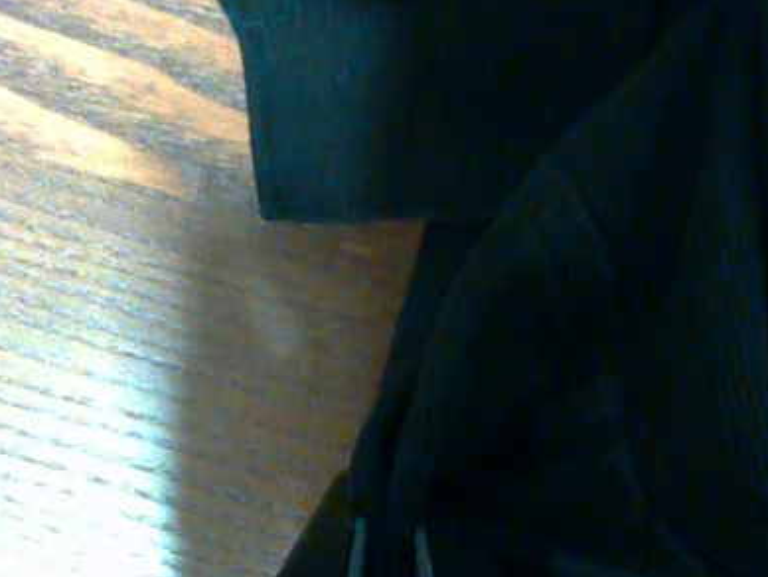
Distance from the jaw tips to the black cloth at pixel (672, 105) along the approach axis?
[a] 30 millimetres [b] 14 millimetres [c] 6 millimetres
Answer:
[a]
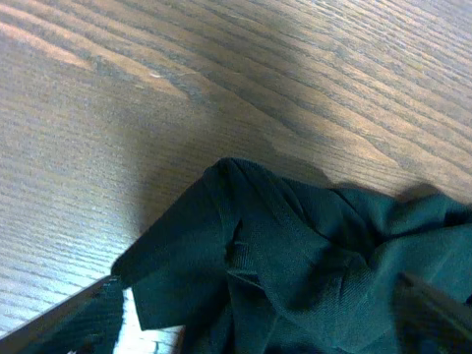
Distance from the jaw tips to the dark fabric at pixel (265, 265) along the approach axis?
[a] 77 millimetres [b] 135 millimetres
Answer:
[a]
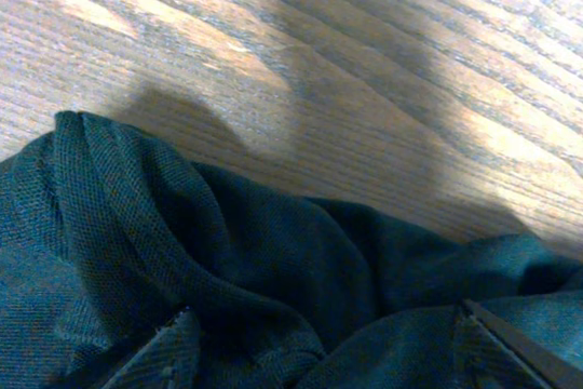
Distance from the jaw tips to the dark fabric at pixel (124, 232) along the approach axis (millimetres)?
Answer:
9 millimetres
